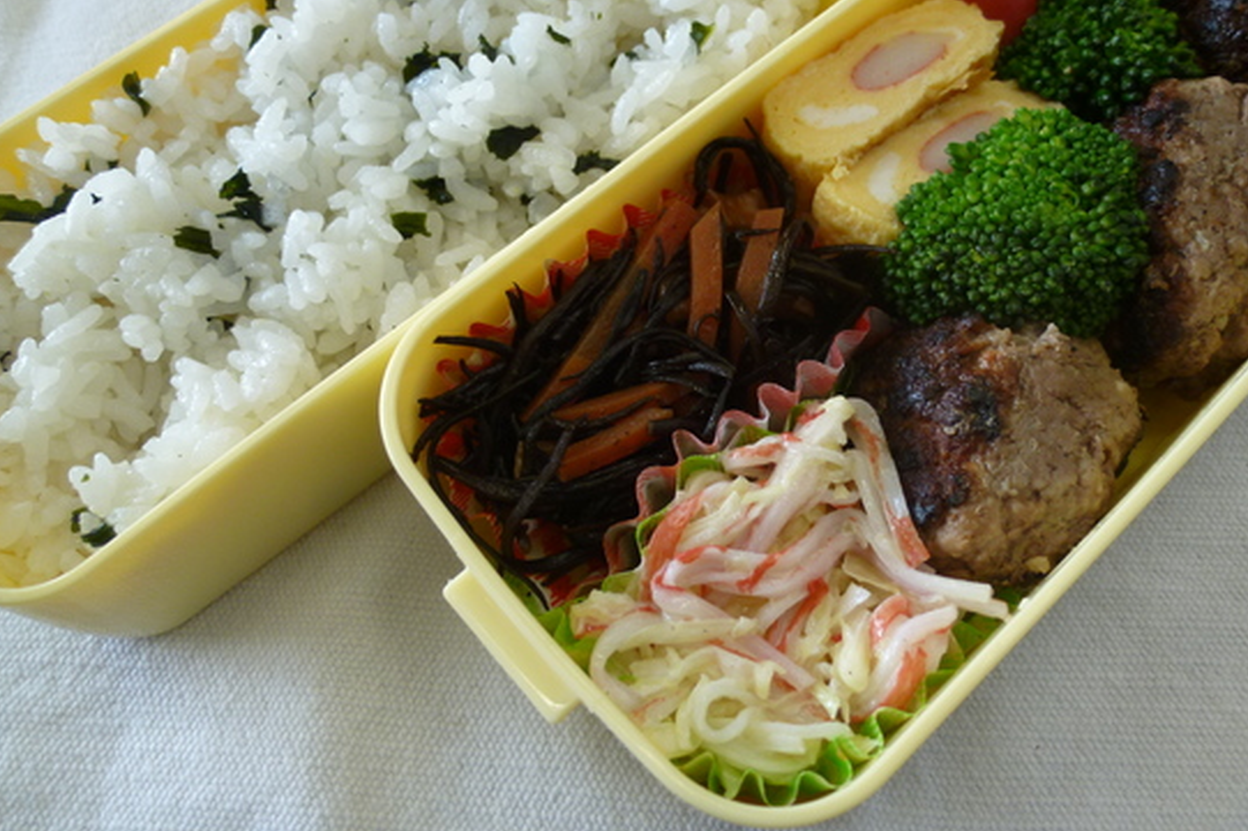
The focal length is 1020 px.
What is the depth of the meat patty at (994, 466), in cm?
16.8
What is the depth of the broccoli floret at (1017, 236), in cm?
18.2
